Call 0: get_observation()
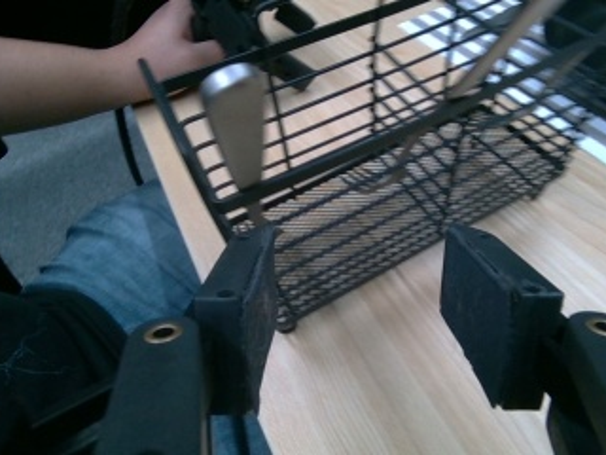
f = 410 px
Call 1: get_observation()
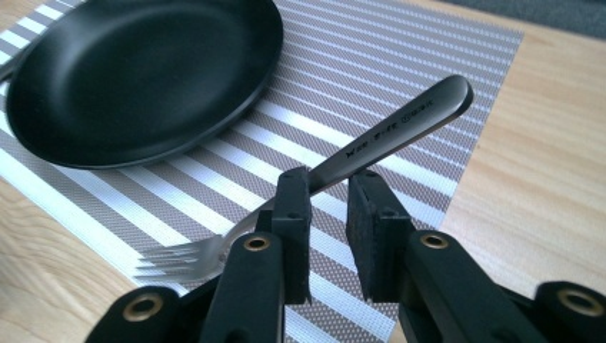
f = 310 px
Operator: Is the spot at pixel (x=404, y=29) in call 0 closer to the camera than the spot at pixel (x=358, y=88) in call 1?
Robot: nope
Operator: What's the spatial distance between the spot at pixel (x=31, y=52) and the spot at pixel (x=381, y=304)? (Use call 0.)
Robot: 13.2 inches
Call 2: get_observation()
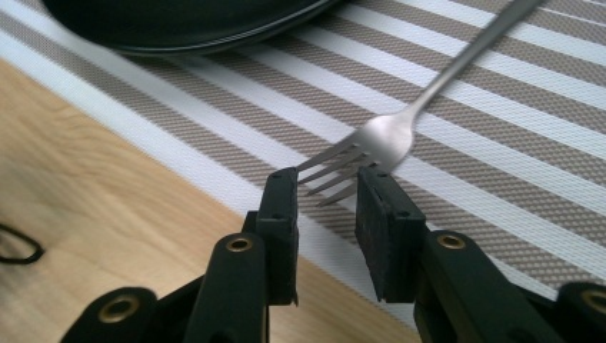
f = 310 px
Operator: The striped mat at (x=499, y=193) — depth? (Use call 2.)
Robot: 4.7 inches
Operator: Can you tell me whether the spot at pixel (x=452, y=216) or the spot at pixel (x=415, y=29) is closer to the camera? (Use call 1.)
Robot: the spot at pixel (x=452, y=216)
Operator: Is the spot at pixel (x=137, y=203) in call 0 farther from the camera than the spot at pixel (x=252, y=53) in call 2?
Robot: yep
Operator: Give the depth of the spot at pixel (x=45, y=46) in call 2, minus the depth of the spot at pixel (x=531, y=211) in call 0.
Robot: -3.0 inches
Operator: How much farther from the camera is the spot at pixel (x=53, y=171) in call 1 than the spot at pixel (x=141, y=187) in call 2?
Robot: 3.2 inches
